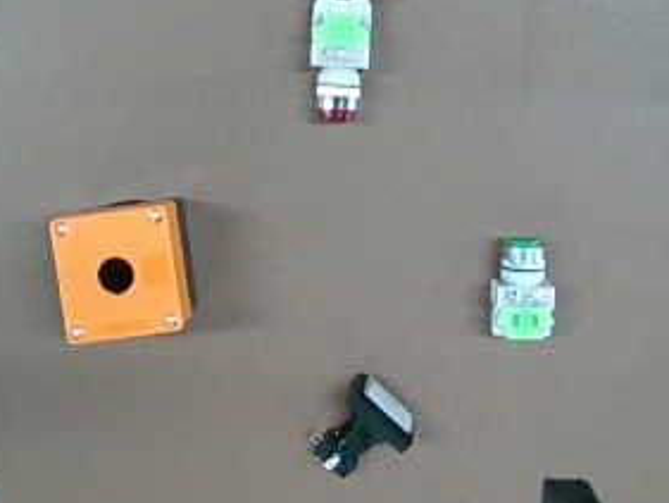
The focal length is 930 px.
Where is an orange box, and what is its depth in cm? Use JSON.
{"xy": [122, 253], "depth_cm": 55.5}
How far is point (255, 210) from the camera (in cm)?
61.3
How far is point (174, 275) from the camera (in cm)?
55.5
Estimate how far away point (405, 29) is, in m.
0.607
